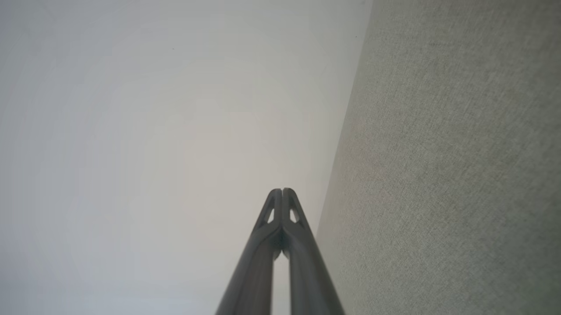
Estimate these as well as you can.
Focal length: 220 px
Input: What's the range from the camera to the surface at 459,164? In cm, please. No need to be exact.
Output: 14 centimeters
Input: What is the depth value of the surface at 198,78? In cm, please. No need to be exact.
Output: 53 centimeters
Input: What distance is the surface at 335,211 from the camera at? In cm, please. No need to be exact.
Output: 38 centimeters
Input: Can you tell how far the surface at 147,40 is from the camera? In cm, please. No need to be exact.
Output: 48 centimeters
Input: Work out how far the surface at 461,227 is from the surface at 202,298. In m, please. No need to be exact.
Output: 1.09 meters
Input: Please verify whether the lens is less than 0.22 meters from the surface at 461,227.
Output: yes
